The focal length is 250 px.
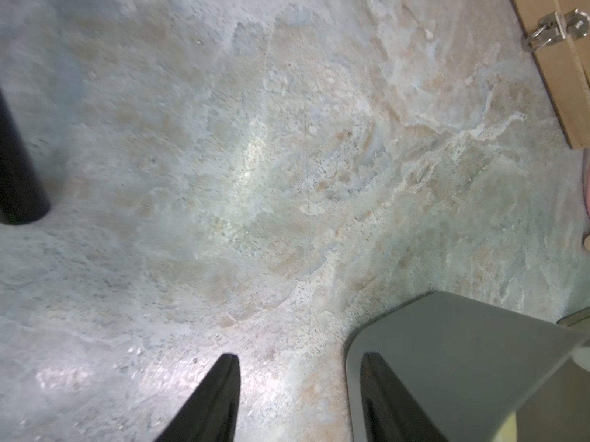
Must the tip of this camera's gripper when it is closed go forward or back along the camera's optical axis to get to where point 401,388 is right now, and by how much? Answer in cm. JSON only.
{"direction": "back", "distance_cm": 2.1}

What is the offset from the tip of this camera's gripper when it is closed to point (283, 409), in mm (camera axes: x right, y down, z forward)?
(-9, 56, 56)

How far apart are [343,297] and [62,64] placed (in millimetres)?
175

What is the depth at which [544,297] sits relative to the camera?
11.08 inches

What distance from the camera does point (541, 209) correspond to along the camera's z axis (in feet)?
0.869

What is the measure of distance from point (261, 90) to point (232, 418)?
0.138m

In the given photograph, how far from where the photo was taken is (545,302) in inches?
11.16

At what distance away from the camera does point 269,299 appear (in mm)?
142

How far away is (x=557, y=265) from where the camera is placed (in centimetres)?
28.9

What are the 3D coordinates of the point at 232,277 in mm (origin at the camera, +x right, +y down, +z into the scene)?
(-33, 29, 133)

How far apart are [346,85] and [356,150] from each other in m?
0.037

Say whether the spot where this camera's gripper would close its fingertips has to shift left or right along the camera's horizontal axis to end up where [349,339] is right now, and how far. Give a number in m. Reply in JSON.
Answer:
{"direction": "right", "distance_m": 0.036}

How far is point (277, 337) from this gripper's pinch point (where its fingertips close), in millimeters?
54

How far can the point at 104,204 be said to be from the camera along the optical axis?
109 millimetres

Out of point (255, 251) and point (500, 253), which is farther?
point (500, 253)

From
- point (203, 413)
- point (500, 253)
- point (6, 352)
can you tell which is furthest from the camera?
point (500, 253)

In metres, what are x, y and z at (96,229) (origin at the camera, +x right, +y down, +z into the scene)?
(-0.085, 0.003, 0.108)

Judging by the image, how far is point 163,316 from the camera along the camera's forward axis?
120mm

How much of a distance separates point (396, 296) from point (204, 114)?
169mm

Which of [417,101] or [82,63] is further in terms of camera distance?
[417,101]

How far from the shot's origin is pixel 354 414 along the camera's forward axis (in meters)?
0.165

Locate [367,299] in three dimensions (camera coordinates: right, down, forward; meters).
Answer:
(0.051, 0.052, 0.172)

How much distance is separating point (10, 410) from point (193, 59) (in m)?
0.158

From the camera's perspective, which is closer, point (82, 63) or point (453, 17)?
point (82, 63)

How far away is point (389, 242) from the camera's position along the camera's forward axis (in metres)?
0.178

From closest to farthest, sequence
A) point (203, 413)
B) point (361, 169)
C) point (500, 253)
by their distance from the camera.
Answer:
point (203, 413), point (361, 169), point (500, 253)

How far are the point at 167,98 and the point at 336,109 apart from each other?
0.304 ft
